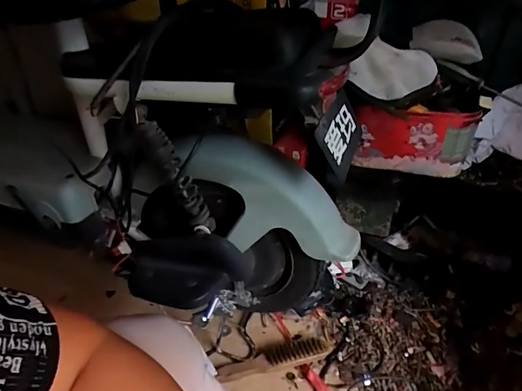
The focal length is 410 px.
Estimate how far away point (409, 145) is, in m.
0.705
